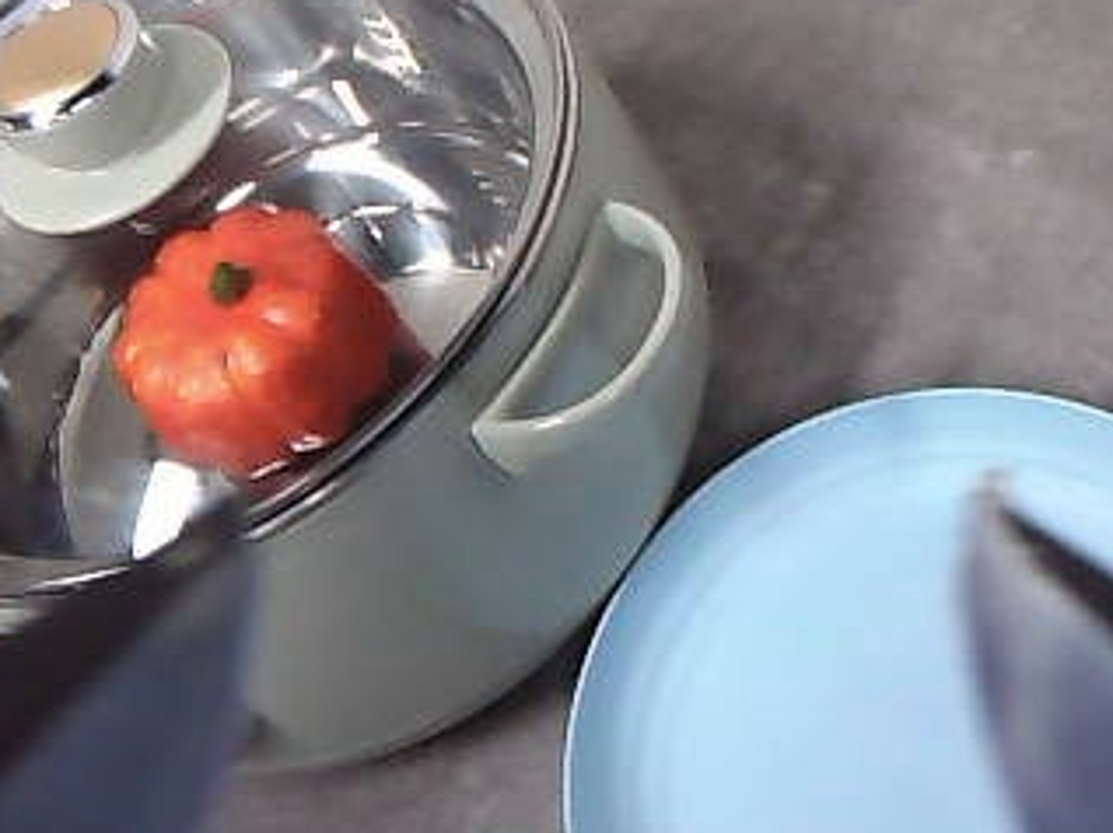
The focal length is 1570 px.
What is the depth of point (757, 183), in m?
0.55
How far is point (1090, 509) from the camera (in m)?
0.43
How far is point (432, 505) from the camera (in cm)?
38.2
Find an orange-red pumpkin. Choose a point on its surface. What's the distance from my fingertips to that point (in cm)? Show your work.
Where the fingertips would meet: at (611, 533), depth ≈ 13.4 cm
Orange-red pumpkin: at (260, 334), depth ≈ 45.0 cm
Forward = object depth - fingertip depth = 45.0 - 13.4 = 31.6 cm
Right of the fingertips ≈ -10.0 cm
Down from the fingertips ≈ 0.4 cm
Distance = √(forward² + right² + down²) = √(31.6² + (-10.0)² + 0.4²) = 33.1 cm
